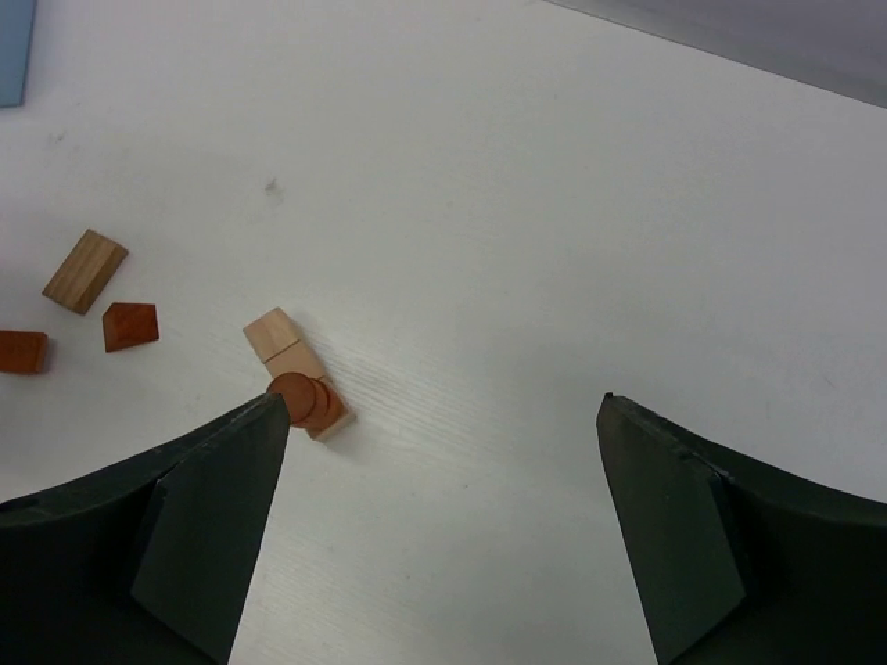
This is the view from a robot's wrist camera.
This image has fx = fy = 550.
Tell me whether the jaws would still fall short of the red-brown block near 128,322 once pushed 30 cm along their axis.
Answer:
no
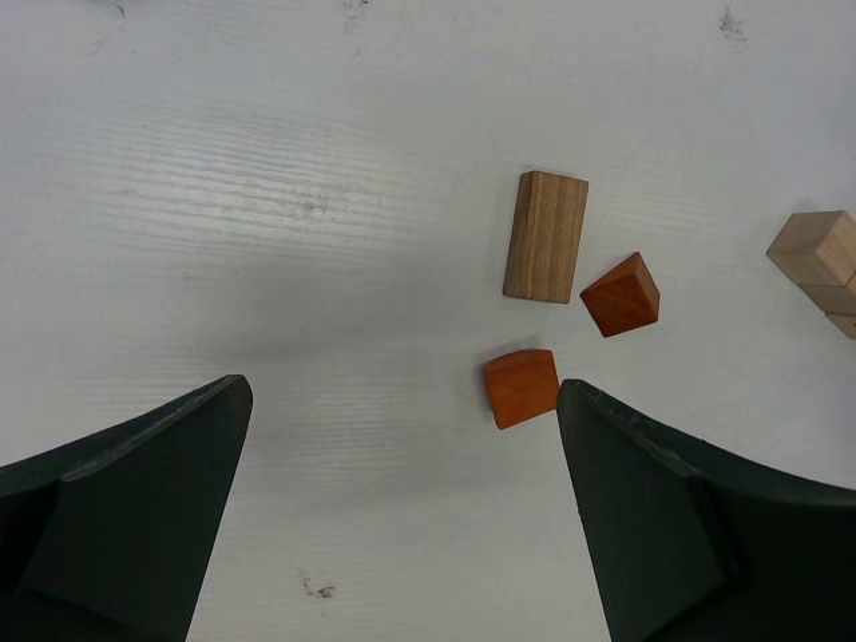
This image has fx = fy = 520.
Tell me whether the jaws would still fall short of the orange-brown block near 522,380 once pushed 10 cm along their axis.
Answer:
no
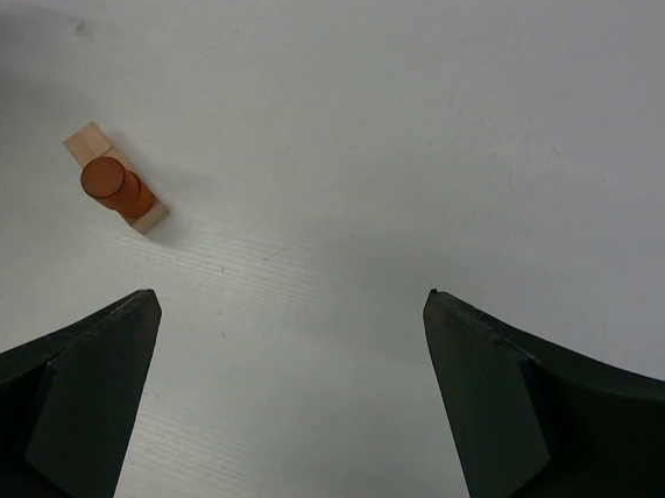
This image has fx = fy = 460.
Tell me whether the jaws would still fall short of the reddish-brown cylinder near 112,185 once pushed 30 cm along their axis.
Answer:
no
